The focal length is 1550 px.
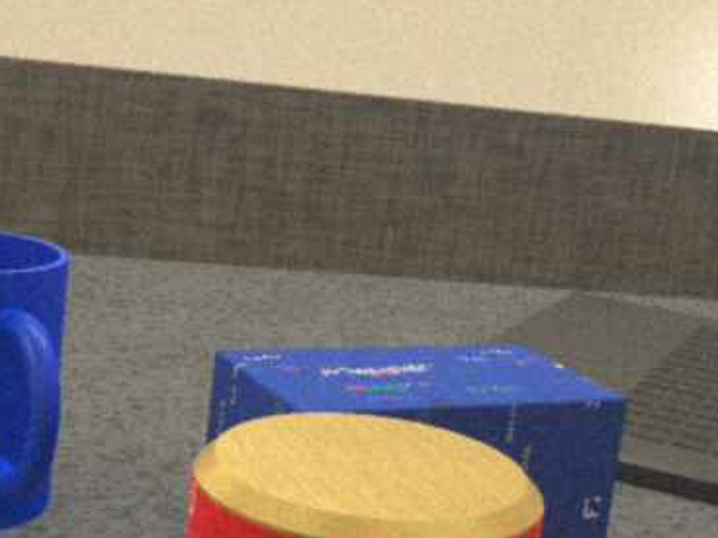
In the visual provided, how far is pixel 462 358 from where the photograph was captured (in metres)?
0.567

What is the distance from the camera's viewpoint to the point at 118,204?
115.7 centimetres

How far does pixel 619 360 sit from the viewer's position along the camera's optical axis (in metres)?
0.848

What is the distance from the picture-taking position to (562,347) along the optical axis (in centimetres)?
86.4

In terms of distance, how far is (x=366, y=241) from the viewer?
3.942ft

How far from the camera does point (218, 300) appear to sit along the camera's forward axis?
929 mm

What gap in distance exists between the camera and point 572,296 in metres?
1.003

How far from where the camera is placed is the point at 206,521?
310mm

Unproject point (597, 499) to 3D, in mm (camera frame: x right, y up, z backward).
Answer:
(84, -81, -545)

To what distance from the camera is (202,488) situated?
31.2 cm
